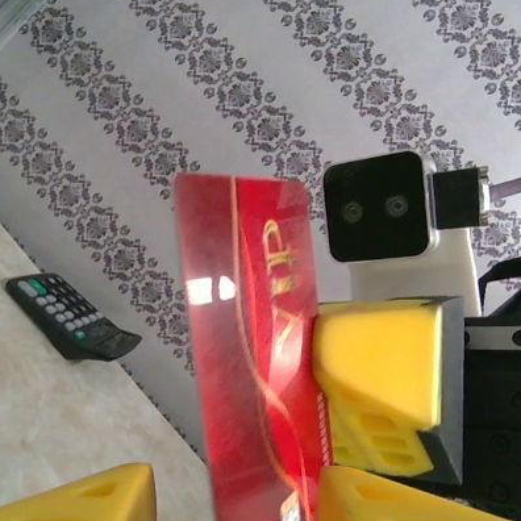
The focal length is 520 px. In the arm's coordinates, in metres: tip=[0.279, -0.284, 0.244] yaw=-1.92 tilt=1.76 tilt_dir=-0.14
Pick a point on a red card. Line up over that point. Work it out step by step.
Red card: pixel (248, 363)
Spot straight below the gripper: (236, 490)
Error right in the image ~ -0.014 m (as if seen from straight overhead; perspective puts the point's pixel right of the landing spot)
Error up in the image ~ 0.012 m
Image right, in the arm's axes = (cos(yaw), sin(yaw)) = (cos(-1.92), sin(-1.92)) = (-0.342, -0.940)
Image up, in the arm's axes = (-sin(yaw), cos(yaw)) = (0.940, -0.342)
Move = error right * image right + error up * image up = -0.014 * (-0.342, -0.940) + 0.012 * (0.940, -0.342) = (0.016, 0.009) m
New position = tip + move = (0.279, -0.284) + (0.016, 0.009) = (0.295, -0.275) m
Length of the move = sqrt(0.016**2 + 0.009**2) = 0.018 m
Lined up before moving (within 0.02 m)? 0.018 < 0.02, so yes
